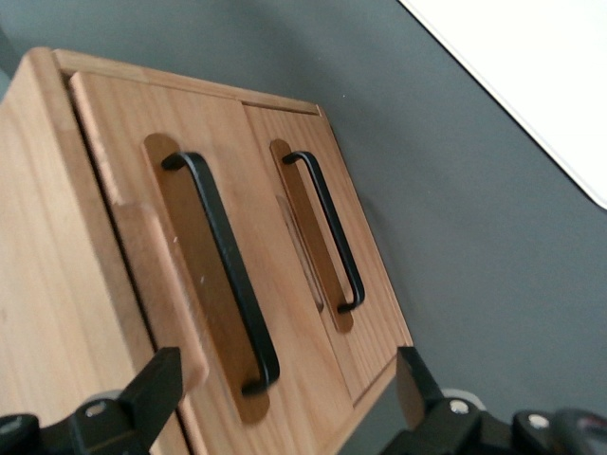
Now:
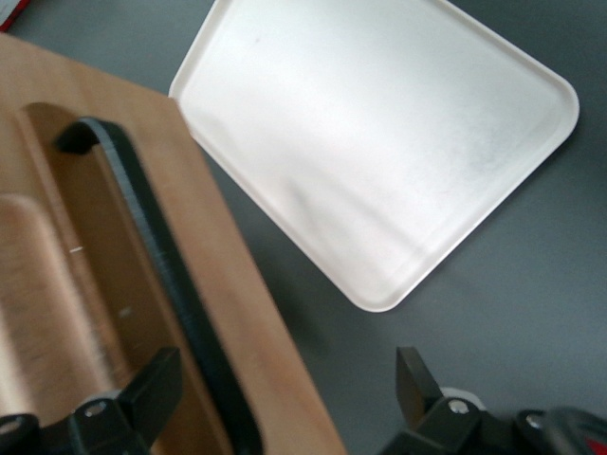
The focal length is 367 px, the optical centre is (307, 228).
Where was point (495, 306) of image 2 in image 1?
out of view
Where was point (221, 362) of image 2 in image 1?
moved
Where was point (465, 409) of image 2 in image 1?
on the gripper
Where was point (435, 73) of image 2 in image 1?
out of view
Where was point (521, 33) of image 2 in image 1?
out of view
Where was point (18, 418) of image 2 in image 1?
on the gripper
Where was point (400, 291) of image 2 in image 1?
out of view
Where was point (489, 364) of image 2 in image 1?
out of view
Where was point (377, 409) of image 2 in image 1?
[593, 322]
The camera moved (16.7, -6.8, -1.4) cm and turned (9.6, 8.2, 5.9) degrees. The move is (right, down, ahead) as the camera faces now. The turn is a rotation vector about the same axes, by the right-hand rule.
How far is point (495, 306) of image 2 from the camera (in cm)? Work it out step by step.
In image 1: out of view, so can't triangulate
Depth ≈ 33.9 cm
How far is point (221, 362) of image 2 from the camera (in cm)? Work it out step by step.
In image 1: it moved, so can't triangulate
Depth ≈ 15.8 cm
